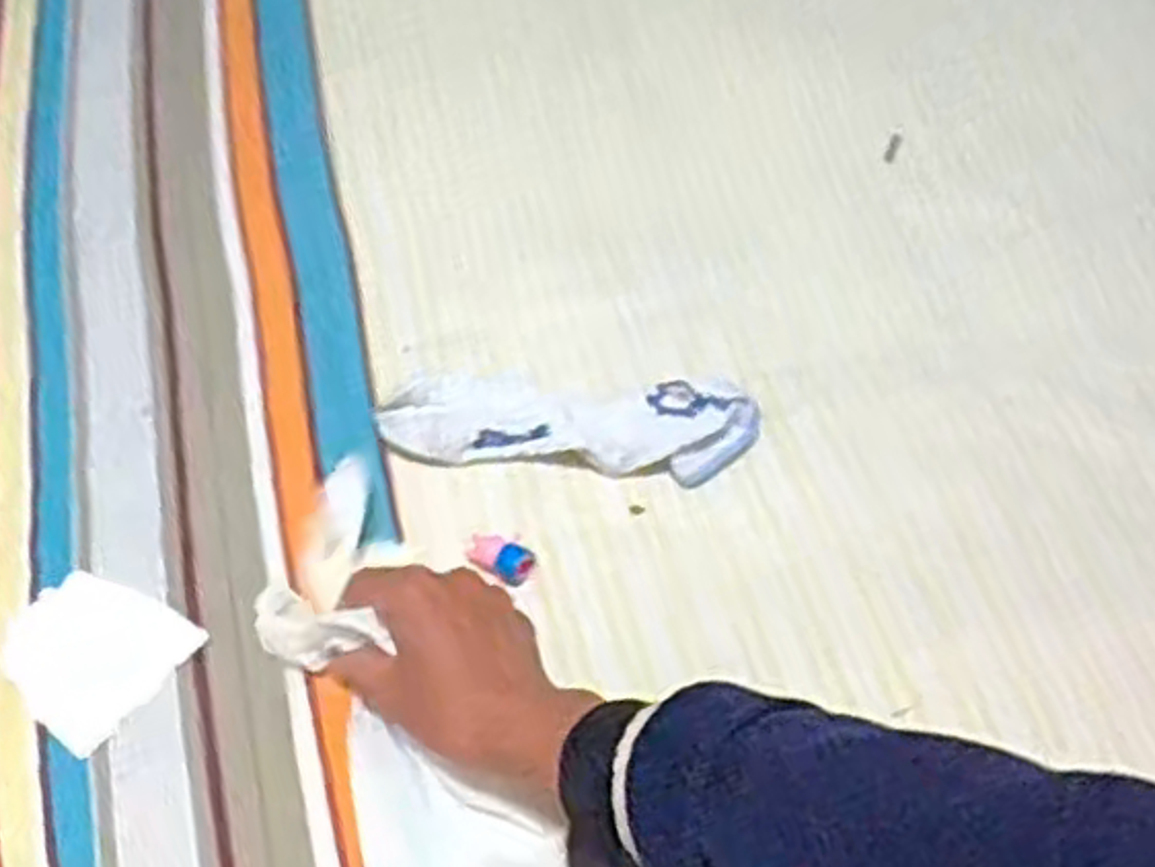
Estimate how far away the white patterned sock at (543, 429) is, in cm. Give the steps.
Opposite edges: (374, 412), (756, 439)
Physical span: about 20.1 cm
Span in pixels = sqrt((756 - 374)^2 + (439 - 412)^2) = 383 px
Focal length: about 1220 px
Distance = focal length * physical span / span in pixels = 1220 * 20.1 / 383 = 64.0 cm
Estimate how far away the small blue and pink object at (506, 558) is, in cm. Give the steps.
Opposite edges: (472, 539), (532, 573)
Physical span: about 3.4 cm
Span in pixels = sqrt((532 - 472)^2 + (573 - 539)^2) = 69 px
Distance = focal length * physical span / span in pixels = 1220 * 3.4 / 69 = 60.1 cm
